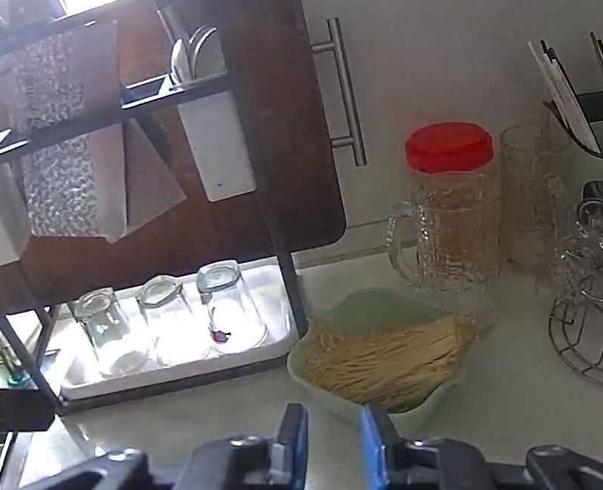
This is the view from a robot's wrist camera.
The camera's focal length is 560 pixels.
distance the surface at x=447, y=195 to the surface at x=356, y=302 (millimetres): 138
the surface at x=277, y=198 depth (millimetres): 563
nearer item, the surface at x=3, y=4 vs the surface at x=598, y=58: surface at x=3, y=4
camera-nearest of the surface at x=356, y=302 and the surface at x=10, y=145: surface at x=10, y=145
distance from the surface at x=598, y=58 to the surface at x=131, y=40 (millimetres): 489
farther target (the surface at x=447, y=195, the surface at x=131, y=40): surface at x=447, y=195
